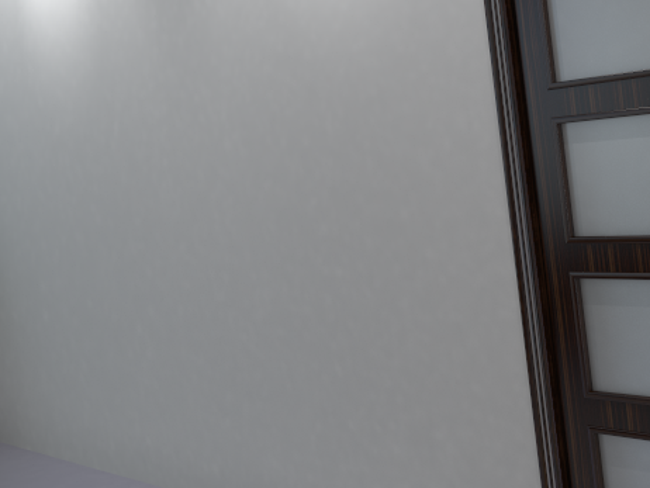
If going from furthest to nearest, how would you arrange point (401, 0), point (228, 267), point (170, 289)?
point (170, 289) > point (228, 267) > point (401, 0)

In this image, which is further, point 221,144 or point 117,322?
point 117,322

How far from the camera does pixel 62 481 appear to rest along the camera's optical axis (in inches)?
231

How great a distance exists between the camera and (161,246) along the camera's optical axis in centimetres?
534

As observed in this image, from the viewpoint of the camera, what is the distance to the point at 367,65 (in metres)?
4.21

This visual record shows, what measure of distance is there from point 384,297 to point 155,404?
1.64 metres

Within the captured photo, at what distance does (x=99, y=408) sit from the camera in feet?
19.5

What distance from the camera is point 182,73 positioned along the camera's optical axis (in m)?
5.04

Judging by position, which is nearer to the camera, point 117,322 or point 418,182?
point 418,182

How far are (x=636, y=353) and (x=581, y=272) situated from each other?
27cm

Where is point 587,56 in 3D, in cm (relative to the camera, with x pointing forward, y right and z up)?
(359, 74, 53)

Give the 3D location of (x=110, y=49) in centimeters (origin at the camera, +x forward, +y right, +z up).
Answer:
(543, -95, 86)

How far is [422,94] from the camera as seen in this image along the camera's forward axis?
404 cm

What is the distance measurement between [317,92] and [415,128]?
494mm

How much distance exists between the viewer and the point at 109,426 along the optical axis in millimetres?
5893

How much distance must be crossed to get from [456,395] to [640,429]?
0.67 m

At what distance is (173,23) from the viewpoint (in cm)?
503

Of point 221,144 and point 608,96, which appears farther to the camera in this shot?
point 221,144

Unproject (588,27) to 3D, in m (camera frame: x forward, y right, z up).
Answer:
(3.57, 0.74, 0.61)

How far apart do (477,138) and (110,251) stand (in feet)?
7.60

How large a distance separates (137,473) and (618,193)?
2.99 meters

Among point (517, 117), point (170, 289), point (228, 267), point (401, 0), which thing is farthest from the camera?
point (170, 289)

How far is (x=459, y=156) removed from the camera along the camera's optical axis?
13.0 feet
